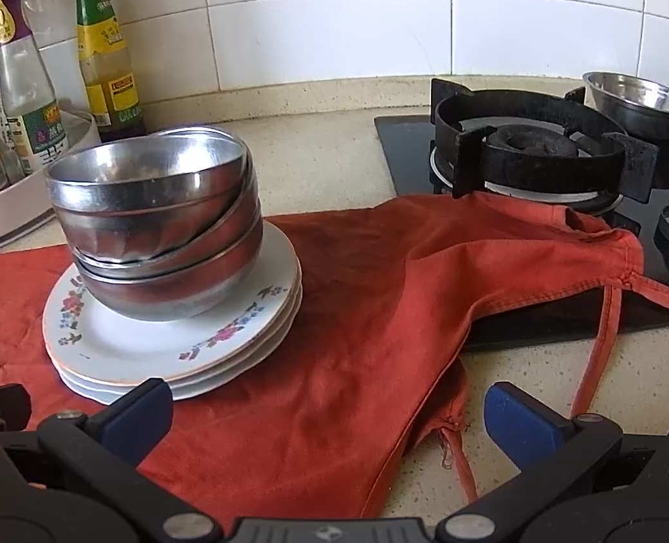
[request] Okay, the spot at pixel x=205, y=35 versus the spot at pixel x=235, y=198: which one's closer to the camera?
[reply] the spot at pixel x=235, y=198
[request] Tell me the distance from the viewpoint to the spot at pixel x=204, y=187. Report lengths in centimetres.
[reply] 22.3 cm
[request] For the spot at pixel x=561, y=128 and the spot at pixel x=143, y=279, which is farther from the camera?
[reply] the spot at pixel x=561, y=128
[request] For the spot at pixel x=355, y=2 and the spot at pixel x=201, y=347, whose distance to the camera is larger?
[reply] the spot at pixel x=355, y=2
